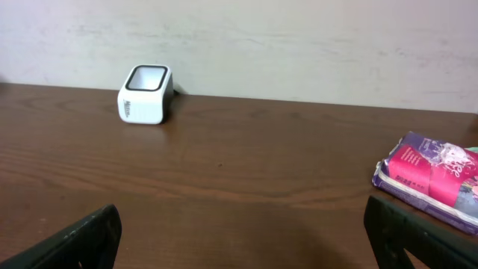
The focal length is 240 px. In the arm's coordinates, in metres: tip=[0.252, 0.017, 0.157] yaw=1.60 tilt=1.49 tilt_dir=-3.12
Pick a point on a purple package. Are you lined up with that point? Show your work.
Purple package: at (427, 172)
Spot straight below the gripper: below the picture
Gap right in the picture ~ 0.247 m
Gap up in the picture ~ 0.180 m
Picture right, in the arm's axes = (cos(yaw), sin(yaw)) = (cos(1.60), sin(1.60)) = (-0.029, 1.000)
Picture up, in the arm's axes = (-sin(yaw), cos(yaw)) = (-1.000, -0.029)
Move = gap right * picture right + gap up * picture up = 0.247 * (-0.029, 1.000) + 0.180 * (-1.000, -0.029) = (-0.187, 0.242) m
Target = tip + move = (0.252, 0.017) + (-0.187, 0.242) = (0.065, 0.259) m
Length of the move = sqrt((-0.187)**2 + 0.242**2) = 0.306 m
Lined up (within 0.02 m)? 0.306 >= 0.02, so no
